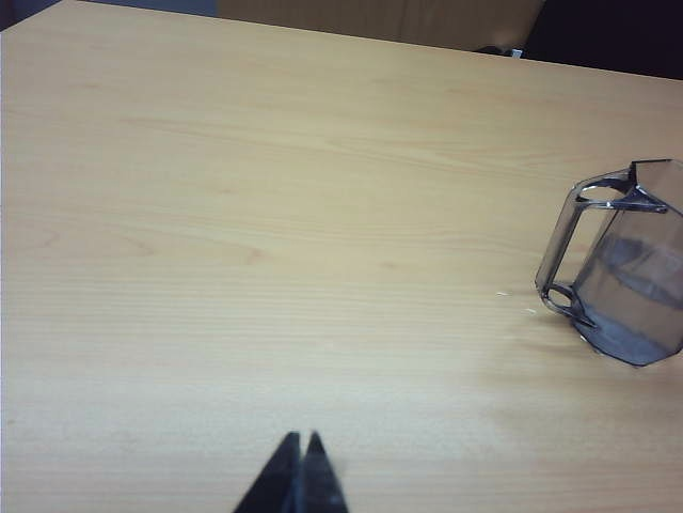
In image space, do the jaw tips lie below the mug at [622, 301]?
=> yes
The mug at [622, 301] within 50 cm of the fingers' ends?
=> yes
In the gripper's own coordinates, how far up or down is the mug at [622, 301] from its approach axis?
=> 7.5 cm down
